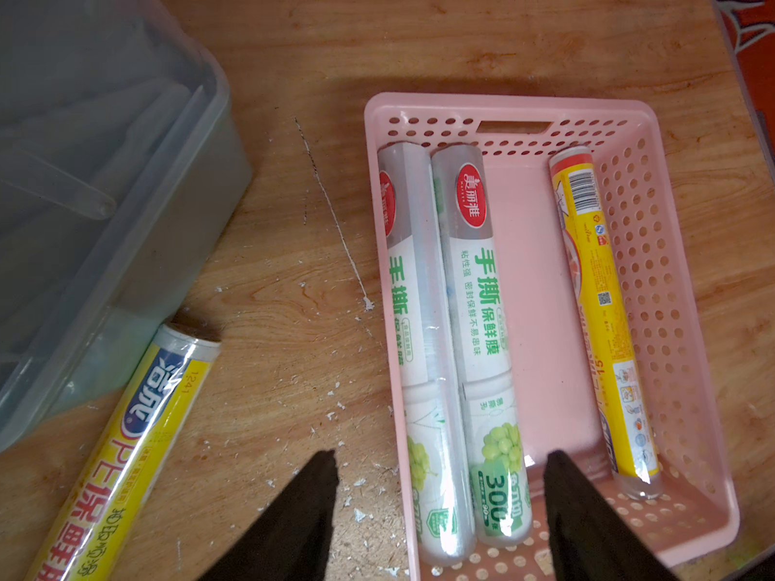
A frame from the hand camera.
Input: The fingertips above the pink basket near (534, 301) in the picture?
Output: No
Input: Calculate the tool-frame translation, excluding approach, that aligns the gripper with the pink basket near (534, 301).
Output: Right 10.3 cm; down 7.5 cm
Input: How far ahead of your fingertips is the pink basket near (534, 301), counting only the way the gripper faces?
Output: 22.3 cm
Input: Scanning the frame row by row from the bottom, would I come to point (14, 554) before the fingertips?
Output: Yes
